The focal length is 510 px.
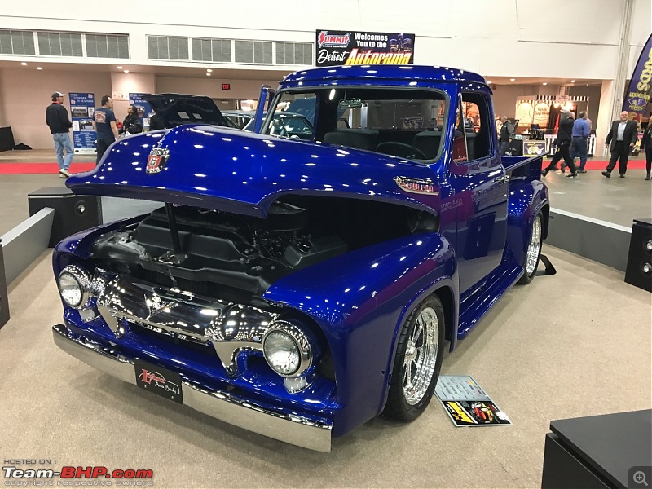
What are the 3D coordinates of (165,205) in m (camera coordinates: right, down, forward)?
(-0.79, -0.19, 2.49)

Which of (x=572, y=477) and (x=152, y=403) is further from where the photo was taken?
(x=152, y=403)

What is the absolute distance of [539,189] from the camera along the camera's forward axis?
16.4 ft

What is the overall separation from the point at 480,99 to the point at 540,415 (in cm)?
222

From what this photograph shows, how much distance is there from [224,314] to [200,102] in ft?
9.52

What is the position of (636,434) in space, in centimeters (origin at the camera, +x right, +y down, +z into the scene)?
(98, 60, 160)

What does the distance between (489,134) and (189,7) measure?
16.6 m

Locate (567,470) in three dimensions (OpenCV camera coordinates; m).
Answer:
(0.76, 0.71, 1.58)

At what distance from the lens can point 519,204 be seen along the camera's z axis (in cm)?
451

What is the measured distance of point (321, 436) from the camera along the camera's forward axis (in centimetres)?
203

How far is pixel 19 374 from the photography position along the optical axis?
330 centimetres

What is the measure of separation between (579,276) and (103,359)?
4.87 meters

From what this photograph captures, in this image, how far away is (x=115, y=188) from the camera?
2.42 meters

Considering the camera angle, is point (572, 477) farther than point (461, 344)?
No

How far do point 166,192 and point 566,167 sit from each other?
55.0 ft

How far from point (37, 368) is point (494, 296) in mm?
3255

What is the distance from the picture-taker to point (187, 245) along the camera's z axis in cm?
254

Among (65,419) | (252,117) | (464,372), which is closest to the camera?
(65,419)

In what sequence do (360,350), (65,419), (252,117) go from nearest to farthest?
1. (360,350)
2. (65,419)
3. (252,117)

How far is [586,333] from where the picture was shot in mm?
4055

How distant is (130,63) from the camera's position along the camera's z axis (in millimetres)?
17625

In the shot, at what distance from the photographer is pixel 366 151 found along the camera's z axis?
2854 mm

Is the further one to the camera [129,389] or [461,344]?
[461,344]
